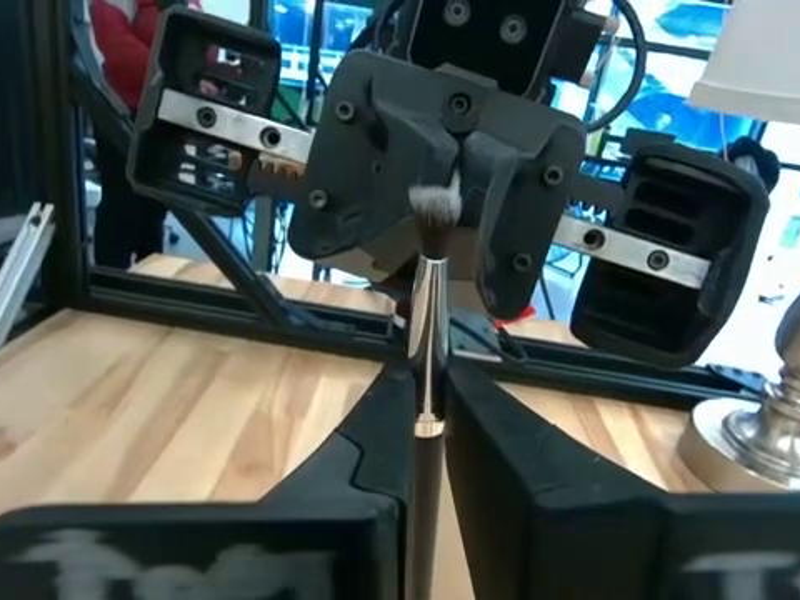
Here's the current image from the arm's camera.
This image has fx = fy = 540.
**Is the brush seen at (434,199) positioned less than 0.7 in from the arm's fingertips? (yes/no)**
no

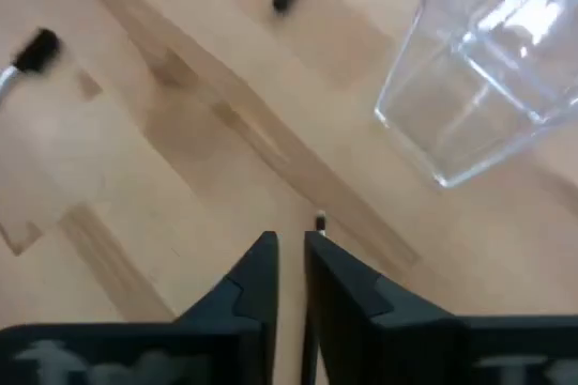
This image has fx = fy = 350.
**Is the thin small brush seen at (41,51) positioned less than 20 in from the arm's fingertips? (yes/no)**
yes

